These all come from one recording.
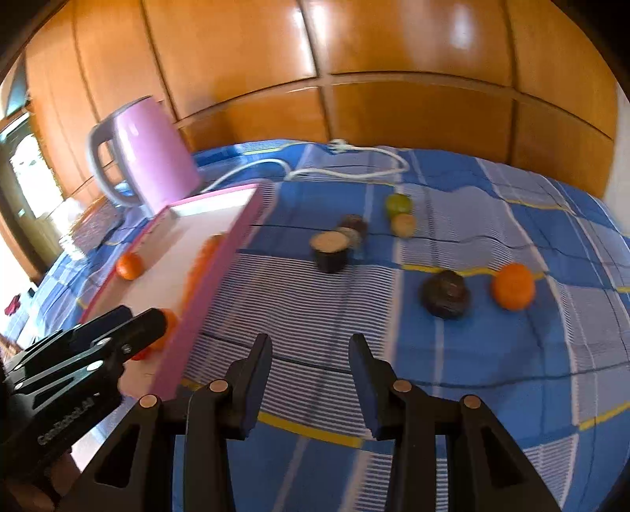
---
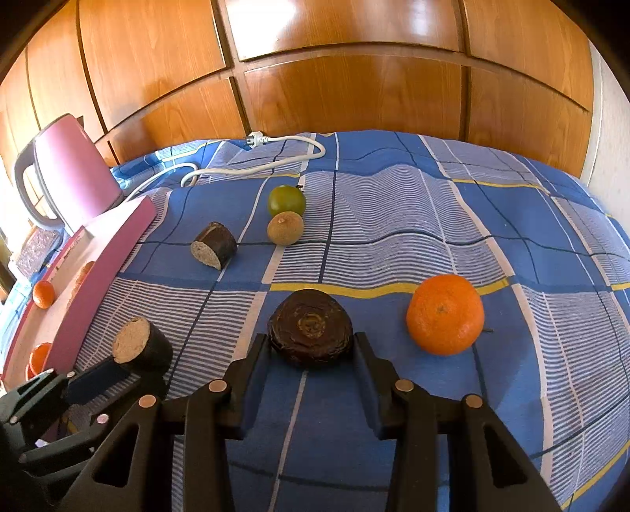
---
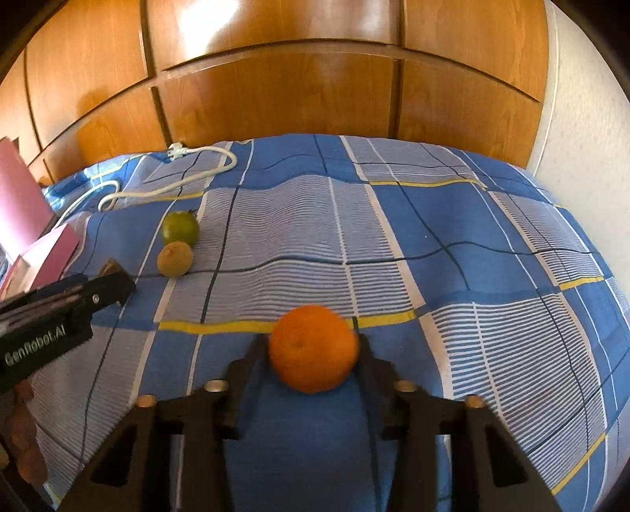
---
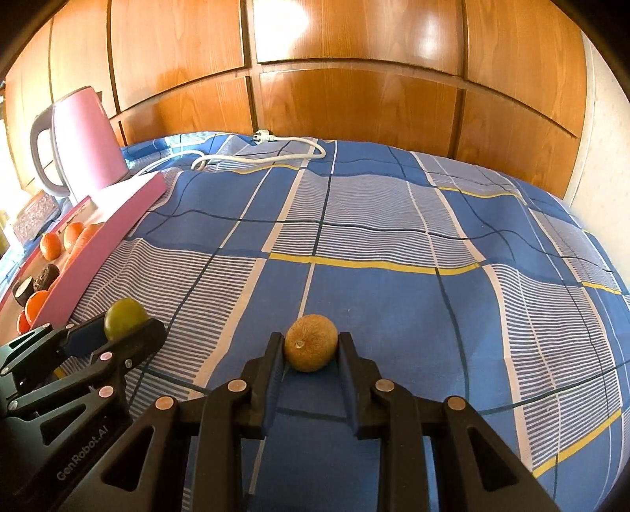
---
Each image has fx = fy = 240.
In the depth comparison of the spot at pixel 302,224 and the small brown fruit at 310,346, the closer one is the small brown fruit at 310,346.
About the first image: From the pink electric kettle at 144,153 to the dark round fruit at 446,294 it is 466 mm.
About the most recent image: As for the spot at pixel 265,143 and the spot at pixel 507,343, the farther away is the spot at pixel 265,143.
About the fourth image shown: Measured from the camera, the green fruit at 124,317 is 108 mm away.
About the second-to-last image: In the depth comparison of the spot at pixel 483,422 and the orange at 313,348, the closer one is the spot at pixel 483,422.
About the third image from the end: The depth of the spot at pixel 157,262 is 194 mm.
